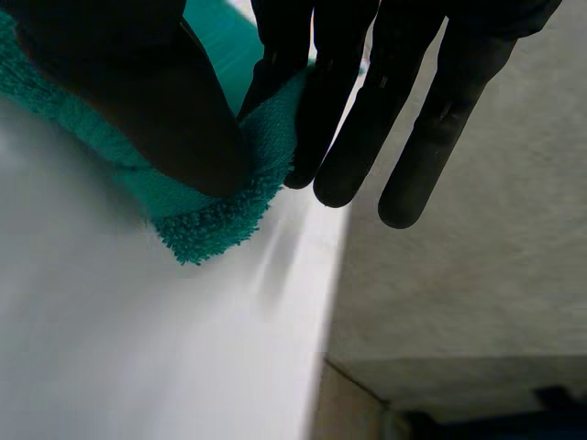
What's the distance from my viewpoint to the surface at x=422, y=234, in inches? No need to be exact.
Roughly 32 inches
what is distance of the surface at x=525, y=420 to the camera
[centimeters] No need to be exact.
Roughly 116 centimeters
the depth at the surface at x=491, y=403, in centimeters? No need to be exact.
Roughly 118 centimeters
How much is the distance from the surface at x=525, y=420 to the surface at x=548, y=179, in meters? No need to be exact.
Roughly 0.92 meters
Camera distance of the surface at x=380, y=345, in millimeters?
Roughly 1126 millimeters
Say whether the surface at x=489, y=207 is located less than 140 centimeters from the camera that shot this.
Yep
